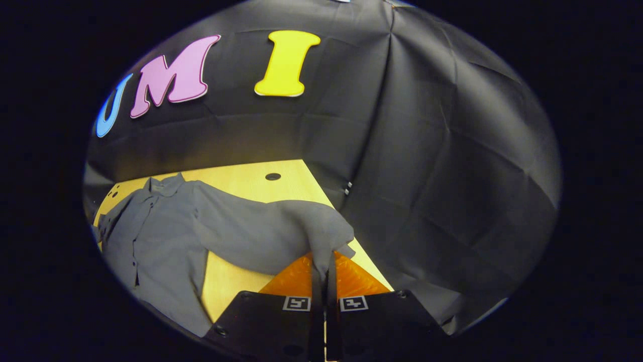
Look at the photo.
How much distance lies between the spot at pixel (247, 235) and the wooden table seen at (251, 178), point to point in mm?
372 mm
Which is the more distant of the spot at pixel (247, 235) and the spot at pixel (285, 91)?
the spot at pixel (285, 91)
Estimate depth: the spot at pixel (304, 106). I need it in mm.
545 mm
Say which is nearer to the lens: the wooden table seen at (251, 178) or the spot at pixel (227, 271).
the spot at pixel (227, 271)
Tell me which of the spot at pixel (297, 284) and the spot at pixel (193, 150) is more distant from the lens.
the spot at pixel (193, 150)
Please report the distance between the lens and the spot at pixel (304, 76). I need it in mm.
446 mm
